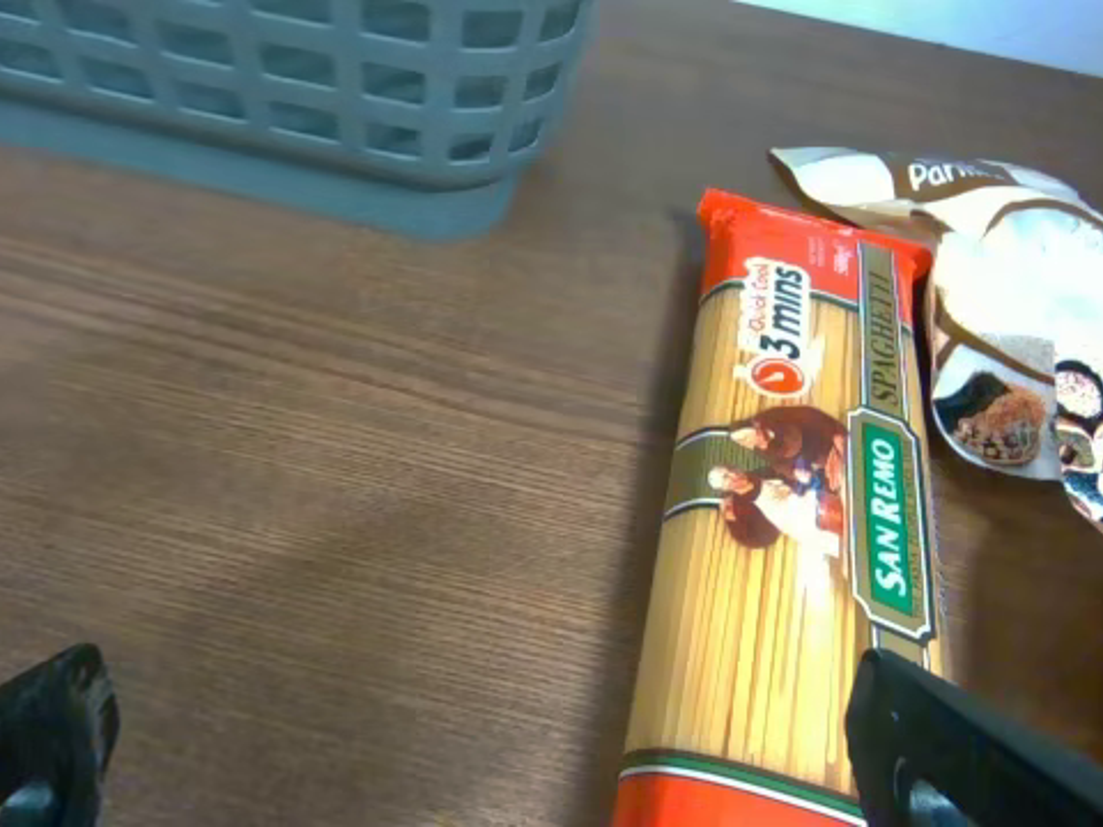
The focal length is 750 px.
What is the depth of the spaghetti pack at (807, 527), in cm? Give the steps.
Real size: about 7.8 cm
Endpoints: (664, 508), (930, 545)
Size in pixels = sqrt((930 - 664)^2 + (545 - 508)^2) = 269 px
Distance = focal length * real size / size in pixels = 750 * 7.8 / 269 = 21.7 cm
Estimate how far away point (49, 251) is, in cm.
29.5
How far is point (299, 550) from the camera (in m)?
0.229
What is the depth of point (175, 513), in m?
0.232
